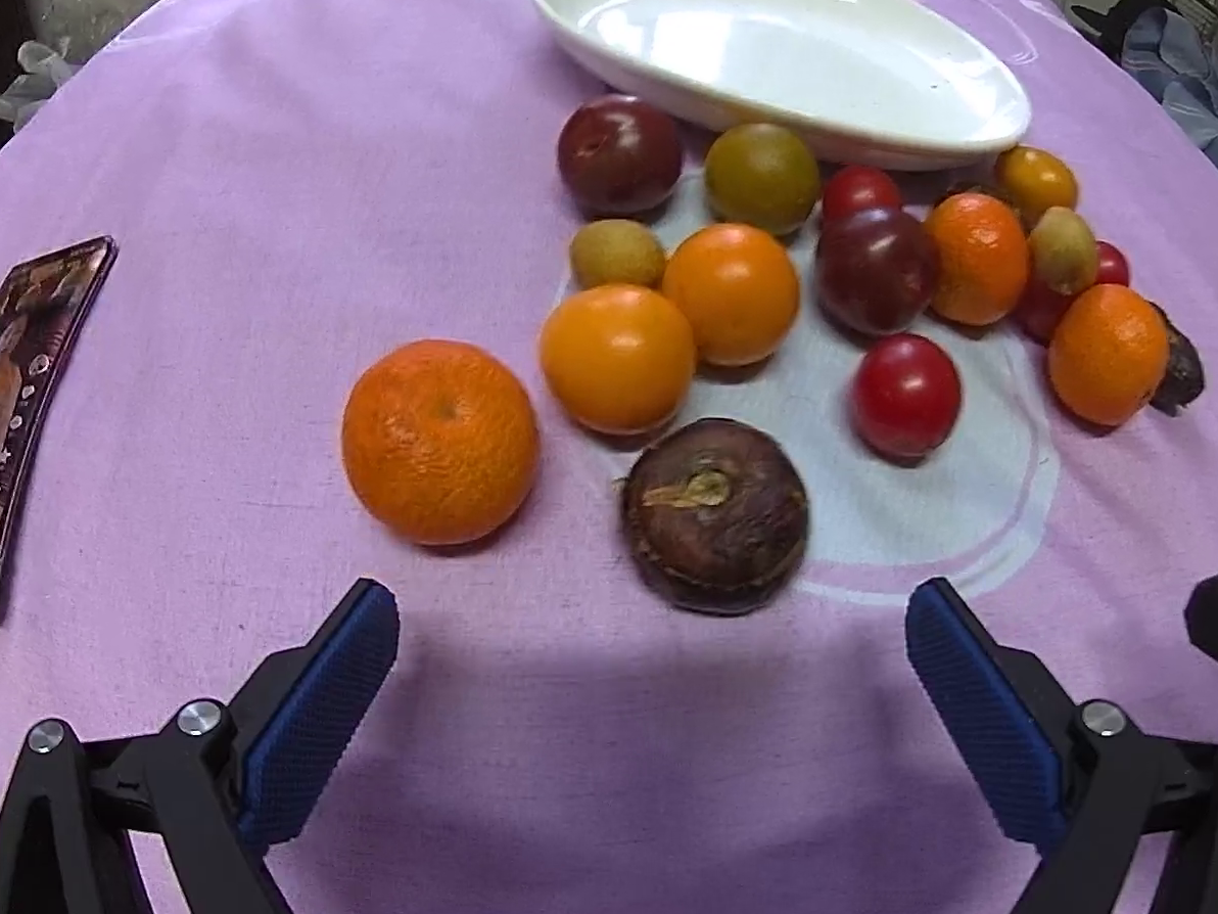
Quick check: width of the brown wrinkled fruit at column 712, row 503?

The brown wrinkled fruit at column 712, row 503 measures 4 cm across.

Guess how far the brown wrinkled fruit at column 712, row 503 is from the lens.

The distance from the camera to the brown wrinkled fruit at column 712, row 503 is 13 cm.

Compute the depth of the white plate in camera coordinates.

The camera is separated from the white plate by 29 cm.

